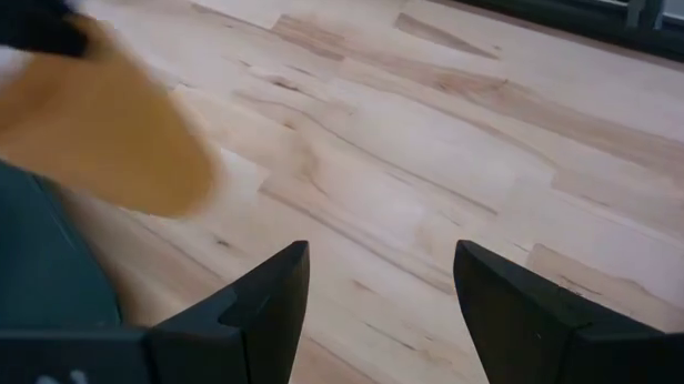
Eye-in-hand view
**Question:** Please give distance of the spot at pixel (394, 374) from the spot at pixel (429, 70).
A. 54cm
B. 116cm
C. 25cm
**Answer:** C

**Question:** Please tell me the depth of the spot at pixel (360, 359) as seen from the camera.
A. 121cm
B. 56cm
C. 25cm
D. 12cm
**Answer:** C

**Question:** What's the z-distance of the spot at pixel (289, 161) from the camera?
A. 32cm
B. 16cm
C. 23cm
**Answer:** A

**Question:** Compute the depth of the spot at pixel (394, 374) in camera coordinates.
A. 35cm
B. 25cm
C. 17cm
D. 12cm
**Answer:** B

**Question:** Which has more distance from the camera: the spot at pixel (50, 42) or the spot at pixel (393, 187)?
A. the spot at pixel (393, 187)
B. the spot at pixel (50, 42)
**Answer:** A

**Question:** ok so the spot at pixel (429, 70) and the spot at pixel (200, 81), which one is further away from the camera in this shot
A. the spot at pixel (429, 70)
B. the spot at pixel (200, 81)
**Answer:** B

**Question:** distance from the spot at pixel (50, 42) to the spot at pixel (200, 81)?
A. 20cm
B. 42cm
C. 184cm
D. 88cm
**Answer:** A

